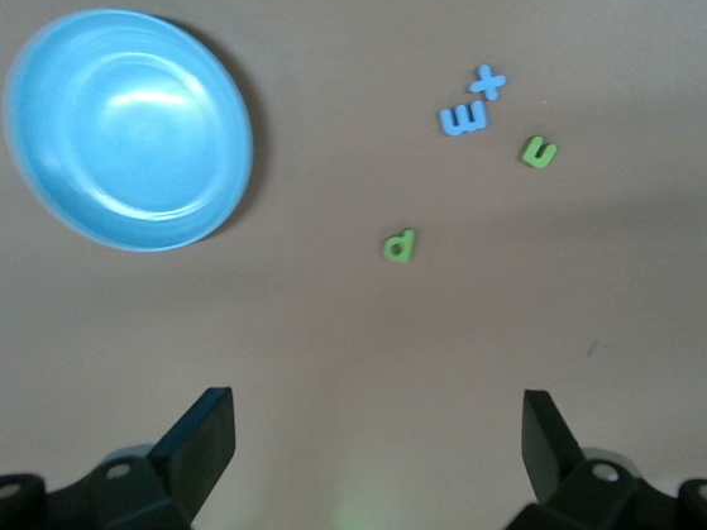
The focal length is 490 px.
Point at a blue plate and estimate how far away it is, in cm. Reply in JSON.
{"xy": [128, 124], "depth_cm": 42.0}
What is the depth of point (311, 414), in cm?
51.5
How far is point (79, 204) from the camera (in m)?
0.432
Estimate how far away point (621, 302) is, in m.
0.479
